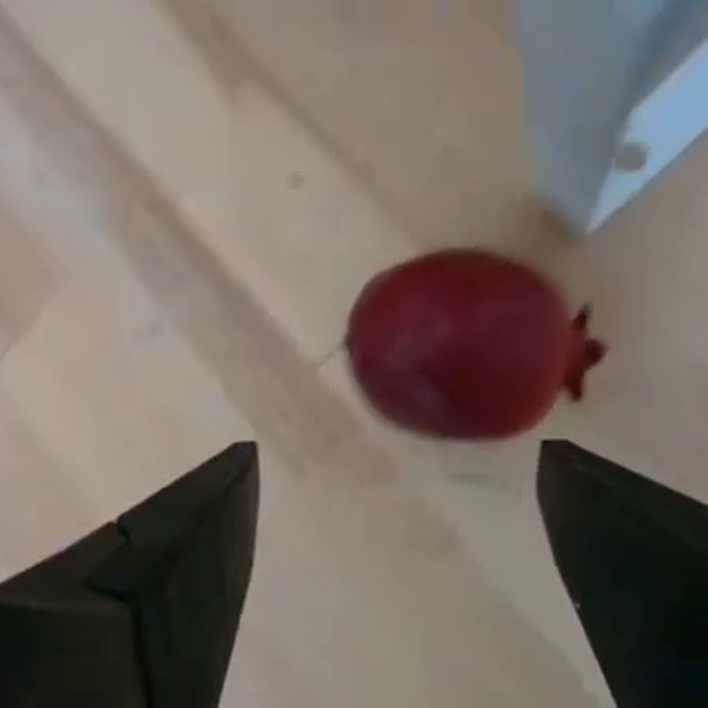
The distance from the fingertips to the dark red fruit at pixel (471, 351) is 2.9 cm.
